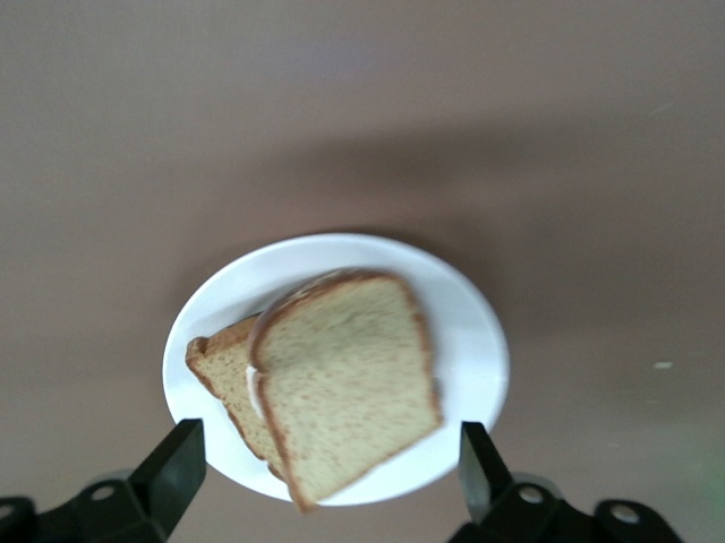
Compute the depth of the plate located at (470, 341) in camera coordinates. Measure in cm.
The camera is 28.5 centimetres from the plate located at (470, 341).

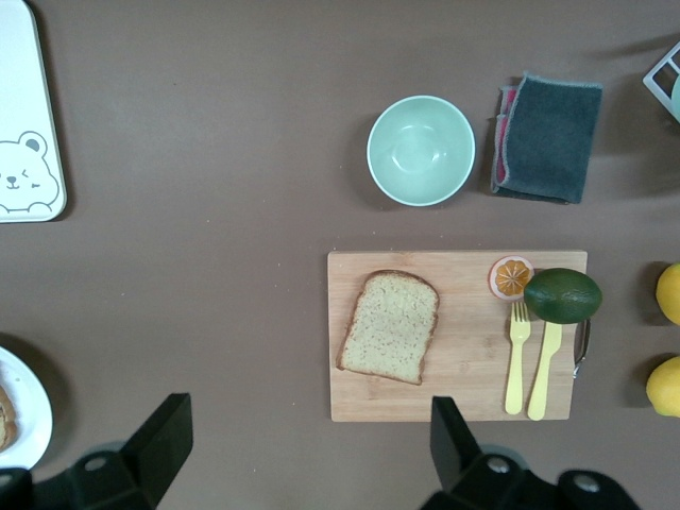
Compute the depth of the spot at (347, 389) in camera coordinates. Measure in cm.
The camera is 56.4 centimetres from the spot at (347, 389).

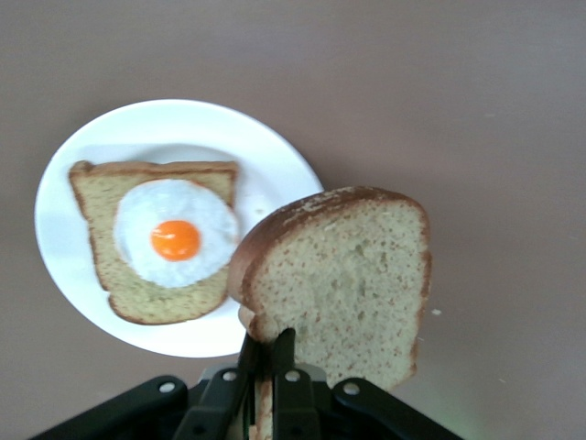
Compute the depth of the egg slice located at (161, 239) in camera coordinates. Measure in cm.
The camera is 24.2 centimetres from the egg slice located at (161, 239).

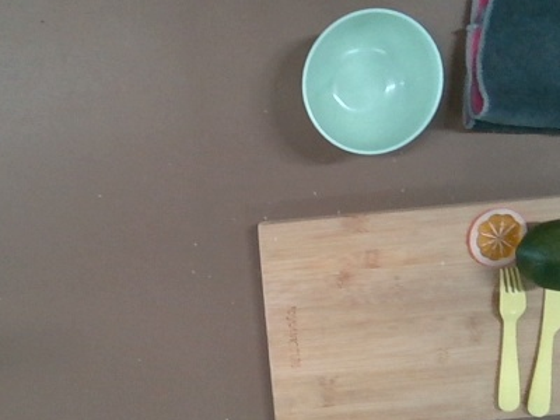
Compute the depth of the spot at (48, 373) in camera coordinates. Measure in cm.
The camera is 56.2 centimetres from the spot at (48, 373).

